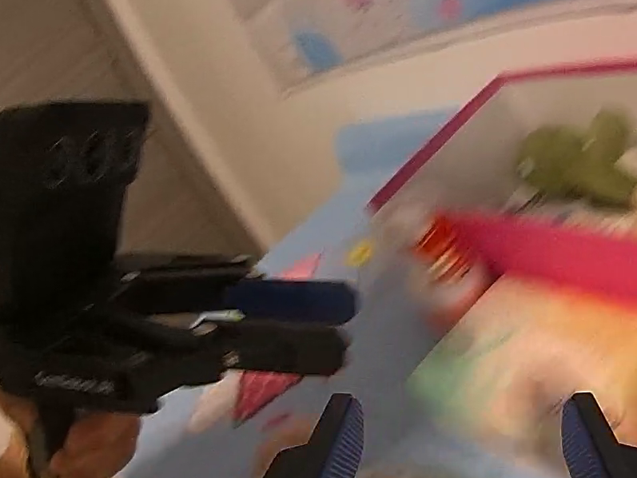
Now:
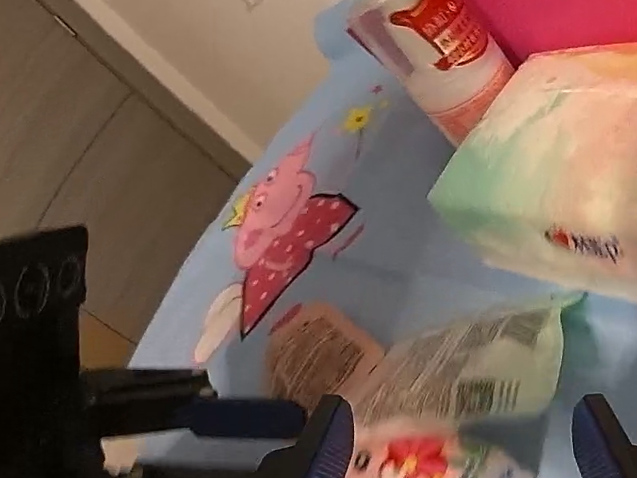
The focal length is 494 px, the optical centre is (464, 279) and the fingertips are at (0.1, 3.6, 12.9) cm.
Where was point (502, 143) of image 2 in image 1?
[462, 359]
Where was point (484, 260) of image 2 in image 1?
[438, 429]
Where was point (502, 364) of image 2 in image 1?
out of view
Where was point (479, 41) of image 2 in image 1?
[465, 264]
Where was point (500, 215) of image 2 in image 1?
[452, 408]
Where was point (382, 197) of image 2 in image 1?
[372, 341]
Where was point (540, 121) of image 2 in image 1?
[491, 351]
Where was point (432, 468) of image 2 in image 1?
out of view
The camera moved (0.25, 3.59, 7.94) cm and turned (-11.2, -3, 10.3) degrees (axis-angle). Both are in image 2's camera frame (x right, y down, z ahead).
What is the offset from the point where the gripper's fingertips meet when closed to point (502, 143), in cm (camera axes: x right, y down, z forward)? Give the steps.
In image 1: (462, 359)
Lens distortion: small
Corrected for the turn = (462, 359) rotated by (11.2, 3, -10.3) degrees = (493, 259)
Disparity in y = 259 − 143 = 116 px
Pixels from centre = 259 − 279 = -20 px
Depth = (focal length × move down − pixels from centre × move ahead) / disparity = (494 × 3.59 − (-20) × 7.94) / 116 = (1773.46 − (-158.8)) / 116 = 1932.26 / 116 = 16.7 cm
Right of the camera = (x − centre x) × depth / focal length = (502 − 464) × 16.7 / 494 = 1.3 cm
Down from the camera = (y − centre y) × depth / focal length = (143 − 279) × 16.7 / 494 = -4.6 cm
Offset = (right, down, depth) − fingertips = (1.3, -4.6, 16.7) − (0.1, 3.6, 12.9) = (1.2, -8.2, 3.8) cm
Is that point where the fingertips would close? no
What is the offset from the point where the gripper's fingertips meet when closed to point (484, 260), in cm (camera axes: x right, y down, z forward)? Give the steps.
In image 1: (438, 429)
Lens distortion: too large to triangulate
Estimated depth ≈ 20.5 cm
Right of the camera = (x − centre x) × depth / focal length = (484 − 464) × 20.5 / 494 = 0.8 cm
Down from the camera = (y − centre y) × depth / focal length = (260 − 279) × 20.5 / 494 = -0.8 cm
Offset = (right, down, depth) − fingertips = (0.8, -0.8, 20.5) − (0.1, 3.6, 12.9) = (0.7, -4.4, 7.6) cm
Is that point where the fingertips would close? no
